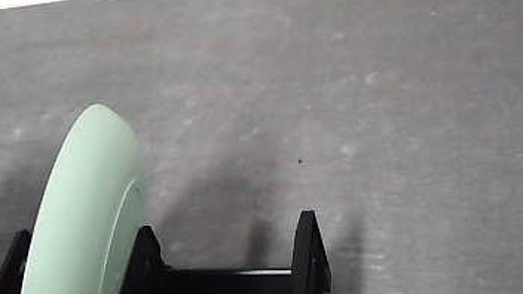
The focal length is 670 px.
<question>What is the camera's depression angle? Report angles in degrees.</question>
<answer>45</answer>
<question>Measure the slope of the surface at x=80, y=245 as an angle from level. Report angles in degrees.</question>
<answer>82</answer>
